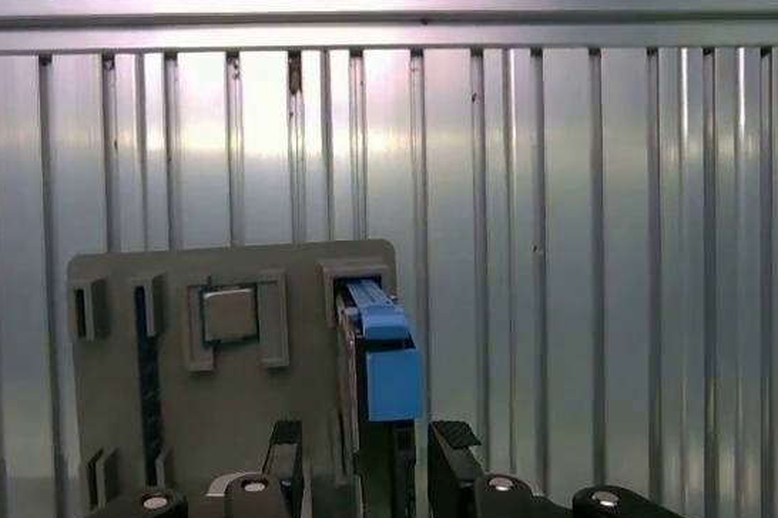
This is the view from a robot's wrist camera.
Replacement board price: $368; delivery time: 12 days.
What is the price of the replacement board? The replacement board costs $368.
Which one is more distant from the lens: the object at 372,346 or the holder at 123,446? I'd go with the holder.
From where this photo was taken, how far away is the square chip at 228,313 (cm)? Around 34.9 centimeters.
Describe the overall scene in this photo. A grey board with raised slots stands in front of a ridged, silvery metal surface, holding a small square chip, a dark strip and a part with a bright blue end. The black fingers of a gripper reach in from the bottom edge, on either side of the blue-ended part.
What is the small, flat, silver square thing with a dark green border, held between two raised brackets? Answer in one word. Chip
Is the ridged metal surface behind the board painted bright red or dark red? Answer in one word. Silver
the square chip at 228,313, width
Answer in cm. Best guess: 3.2 centimeters.
